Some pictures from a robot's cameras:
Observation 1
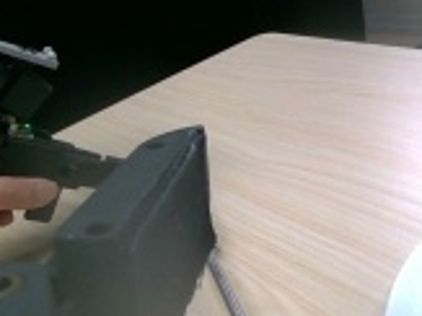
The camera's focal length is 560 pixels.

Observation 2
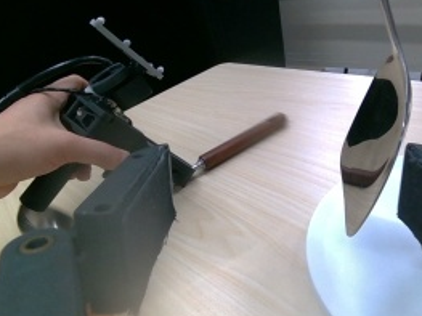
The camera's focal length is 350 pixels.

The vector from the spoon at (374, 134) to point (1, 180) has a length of twenty-six centimetres.
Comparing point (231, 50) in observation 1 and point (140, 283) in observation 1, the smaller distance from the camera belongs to point (140, 283) in observation 1.
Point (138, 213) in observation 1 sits eight centimetres from the camera.
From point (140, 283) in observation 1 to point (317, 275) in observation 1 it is twenty-five centimetres.
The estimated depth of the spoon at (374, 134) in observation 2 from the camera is eighteen centimetres.
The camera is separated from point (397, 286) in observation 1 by twenty-seven centimetres.
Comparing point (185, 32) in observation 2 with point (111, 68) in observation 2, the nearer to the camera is point (111, 68) in observation 2.
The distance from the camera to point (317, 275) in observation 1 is thirty-two centimetres.
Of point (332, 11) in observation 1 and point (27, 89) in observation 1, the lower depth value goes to point (27, 89) in observation 1.
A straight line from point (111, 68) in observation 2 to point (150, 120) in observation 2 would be twenty-five centimetres long.
